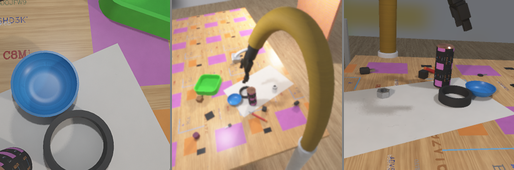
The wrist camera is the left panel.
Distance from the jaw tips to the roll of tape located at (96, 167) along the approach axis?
Around 151mm to go.

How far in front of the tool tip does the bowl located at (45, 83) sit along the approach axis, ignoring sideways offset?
About 207mm.

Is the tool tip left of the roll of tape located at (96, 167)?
Yep

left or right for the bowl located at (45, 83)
It's left for the bowl located at (45, 83).

